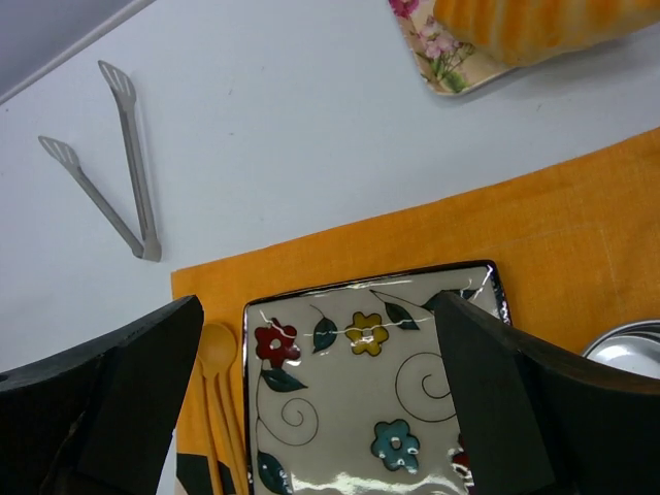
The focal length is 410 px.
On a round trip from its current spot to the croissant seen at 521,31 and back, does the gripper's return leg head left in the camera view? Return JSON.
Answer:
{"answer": "yes"}
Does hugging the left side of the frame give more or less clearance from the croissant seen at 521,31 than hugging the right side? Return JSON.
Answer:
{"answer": "more"}
